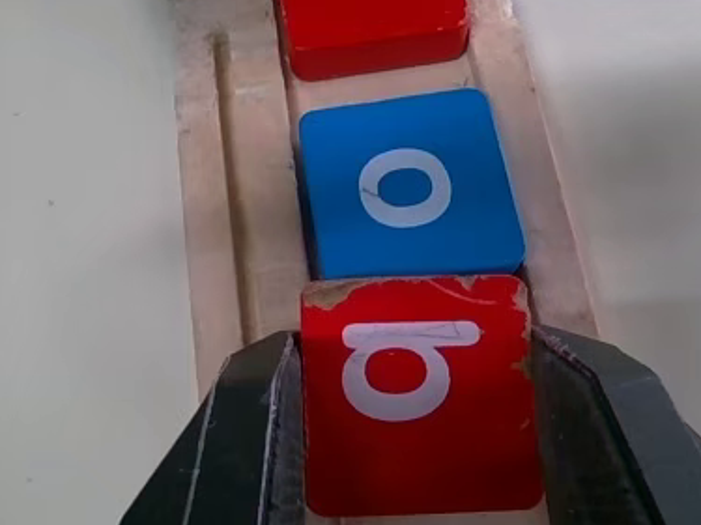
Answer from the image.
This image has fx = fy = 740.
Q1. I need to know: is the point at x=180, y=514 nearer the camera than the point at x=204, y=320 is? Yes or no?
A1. Yes.

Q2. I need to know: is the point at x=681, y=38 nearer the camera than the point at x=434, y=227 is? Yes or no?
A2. No.

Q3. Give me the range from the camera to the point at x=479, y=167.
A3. 117 mm.

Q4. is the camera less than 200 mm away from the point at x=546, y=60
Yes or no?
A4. Yes.

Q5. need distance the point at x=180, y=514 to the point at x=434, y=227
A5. 64 mm.

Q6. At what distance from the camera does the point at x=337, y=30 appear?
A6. 126 mm.

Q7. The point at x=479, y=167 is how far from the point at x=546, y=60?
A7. 33 mm.

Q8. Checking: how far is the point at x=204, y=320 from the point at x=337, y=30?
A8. 53 mm.

